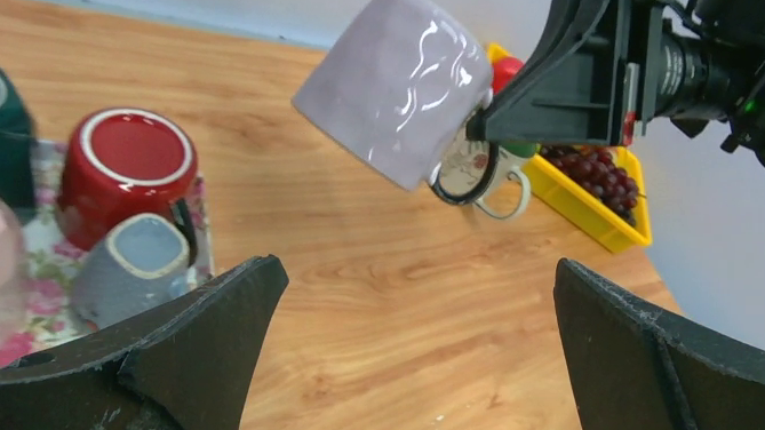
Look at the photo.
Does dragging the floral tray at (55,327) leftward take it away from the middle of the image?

yes

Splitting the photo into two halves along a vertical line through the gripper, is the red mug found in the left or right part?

left

